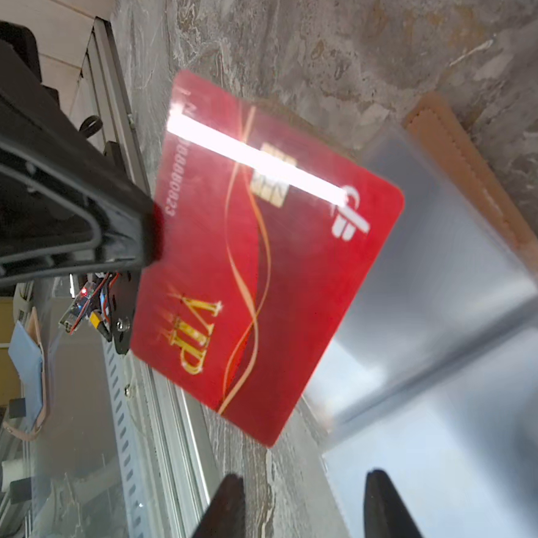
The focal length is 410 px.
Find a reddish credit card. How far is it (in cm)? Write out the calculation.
Position in the image: (276, 218)
Edges: (157, 219), (341, 319)
Apparent span = sqrt((341 - 157)^2 + (319 - 219)^2) = 209 px
Actual span: about 5.0 cm
Depth = focal length * actual span / apparent span = 410 * 5.0 / 209 = 9.8 cm
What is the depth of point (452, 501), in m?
0.12
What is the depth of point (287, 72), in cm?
21.3
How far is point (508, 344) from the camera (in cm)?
11.2
